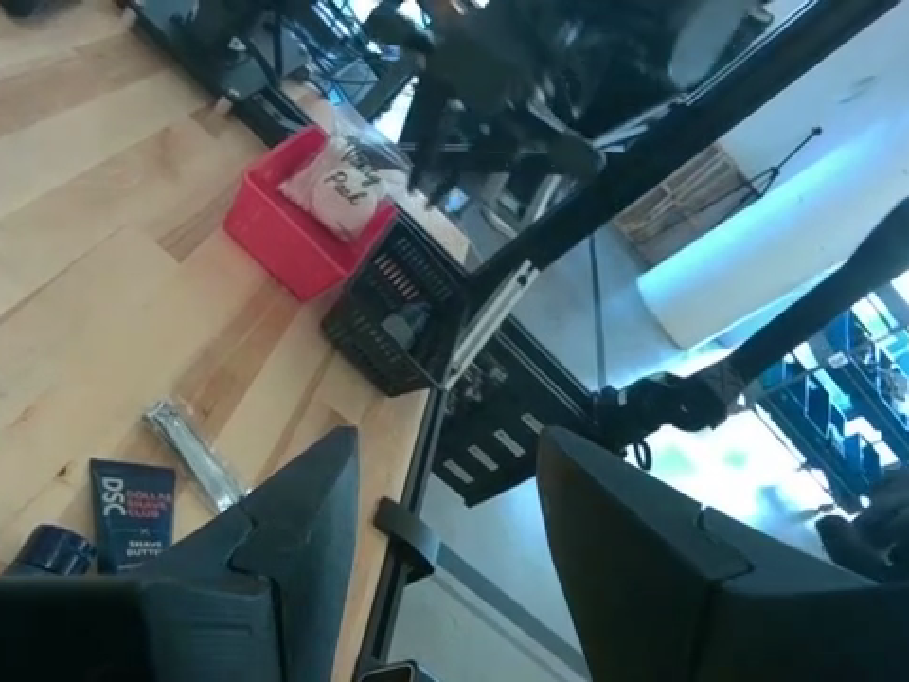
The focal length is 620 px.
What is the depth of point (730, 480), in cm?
342.3
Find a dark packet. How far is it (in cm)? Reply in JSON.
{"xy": [131, 485], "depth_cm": 31.9}
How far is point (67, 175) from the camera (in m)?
0.408
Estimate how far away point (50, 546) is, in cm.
26.2
